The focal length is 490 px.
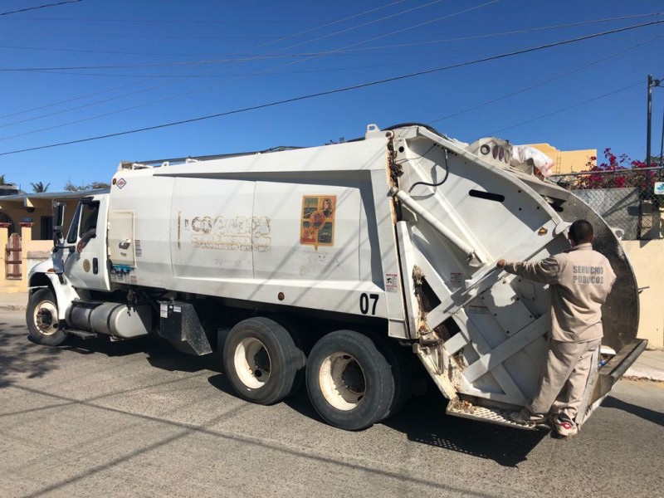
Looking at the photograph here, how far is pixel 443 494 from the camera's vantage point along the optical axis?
3754 millimetres

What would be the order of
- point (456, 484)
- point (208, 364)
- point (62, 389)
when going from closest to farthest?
point (456, 484) → point (62, 389) → point (208, 364)

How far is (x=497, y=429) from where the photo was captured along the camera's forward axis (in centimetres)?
514

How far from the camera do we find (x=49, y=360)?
7820 mm

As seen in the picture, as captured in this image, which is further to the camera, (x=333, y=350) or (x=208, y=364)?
(x=208, y=364)

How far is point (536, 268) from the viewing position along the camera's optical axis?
3.99 meters

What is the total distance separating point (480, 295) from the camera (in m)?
4.42

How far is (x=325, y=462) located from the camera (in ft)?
14.1

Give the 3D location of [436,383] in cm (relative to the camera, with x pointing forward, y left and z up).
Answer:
(452, -96, -123)

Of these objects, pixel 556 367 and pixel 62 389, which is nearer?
pixel 556 367

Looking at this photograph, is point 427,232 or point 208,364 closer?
point 427,232

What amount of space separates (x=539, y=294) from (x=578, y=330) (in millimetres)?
481

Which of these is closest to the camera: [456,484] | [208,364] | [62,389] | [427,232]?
[456,484]

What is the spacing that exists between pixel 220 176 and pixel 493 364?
12.6ft

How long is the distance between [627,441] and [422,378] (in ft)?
6.71

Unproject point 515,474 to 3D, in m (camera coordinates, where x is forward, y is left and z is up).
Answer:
(4.11, -1.53, -1.89)

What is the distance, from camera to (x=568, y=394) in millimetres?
3967

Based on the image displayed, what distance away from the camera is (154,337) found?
9.69 meters

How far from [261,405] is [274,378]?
47cm

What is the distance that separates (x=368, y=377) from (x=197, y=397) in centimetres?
243

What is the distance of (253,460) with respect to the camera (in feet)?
14.2

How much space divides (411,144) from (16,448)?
15.2ft

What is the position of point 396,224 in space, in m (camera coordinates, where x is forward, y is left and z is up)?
(4.73, -0.62, 0.24)
